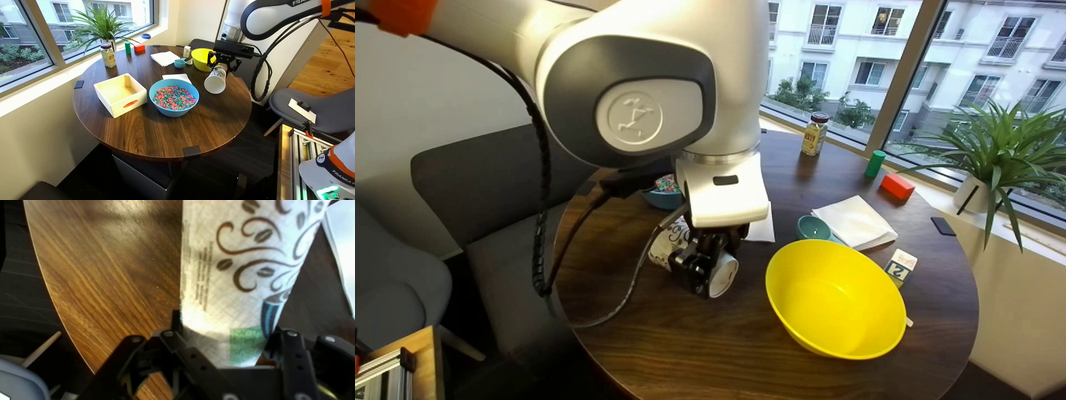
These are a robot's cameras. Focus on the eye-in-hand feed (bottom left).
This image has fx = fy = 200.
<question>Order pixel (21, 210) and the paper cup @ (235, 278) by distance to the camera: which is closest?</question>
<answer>paper cup @ (235, 278)</answer>
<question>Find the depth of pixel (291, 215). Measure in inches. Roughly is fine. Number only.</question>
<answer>3</answer>
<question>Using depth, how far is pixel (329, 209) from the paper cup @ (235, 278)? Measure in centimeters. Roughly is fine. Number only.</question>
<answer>14</answer>
